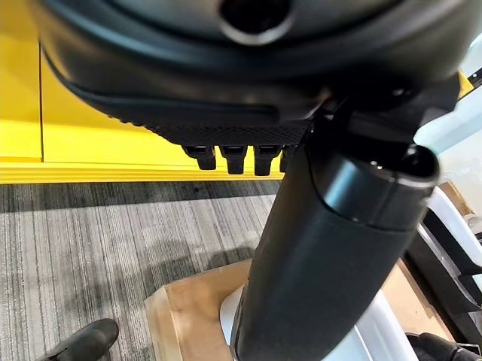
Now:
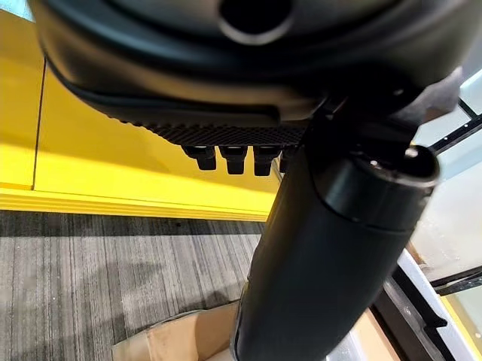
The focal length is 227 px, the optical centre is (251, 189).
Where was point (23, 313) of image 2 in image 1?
[63, 276]
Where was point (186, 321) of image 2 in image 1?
[203, 277]
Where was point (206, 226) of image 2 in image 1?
[225, 188]
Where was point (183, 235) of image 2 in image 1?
[202, 199]
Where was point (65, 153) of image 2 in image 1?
[66, 124]
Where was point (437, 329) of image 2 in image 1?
[473, 276]
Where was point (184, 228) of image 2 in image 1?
[202, 192]
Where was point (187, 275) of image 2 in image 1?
[209, 237]
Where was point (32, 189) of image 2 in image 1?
[39, 161]
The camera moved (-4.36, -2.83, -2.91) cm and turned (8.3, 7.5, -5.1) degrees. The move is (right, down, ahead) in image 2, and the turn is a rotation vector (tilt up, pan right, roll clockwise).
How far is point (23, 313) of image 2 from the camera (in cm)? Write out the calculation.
Match in image 1: (63, 276)
Lens distortion: too large to triangulate
Depth ≈ 42.8 cm
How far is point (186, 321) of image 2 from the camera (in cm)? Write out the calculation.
Match in image 1: (203, 277)
Lens distortion: small
Without the rotation = (203, 277) rotated by (-8.3, -7.5, 5.1) degrees = (156, 315)
Disparity in x = 156 - 186 = -30 px
Pixels from centre = 156 - 251 = -95 px
Depth = (focal length · move right - pixels from centre · move ahead) / disparity = (227 · (-4.36) - (-95) · (-2.91)) / (-30) = (-989.72 - 276.45) / (-30) = -1266.17 / (-30) = 42.2 cm
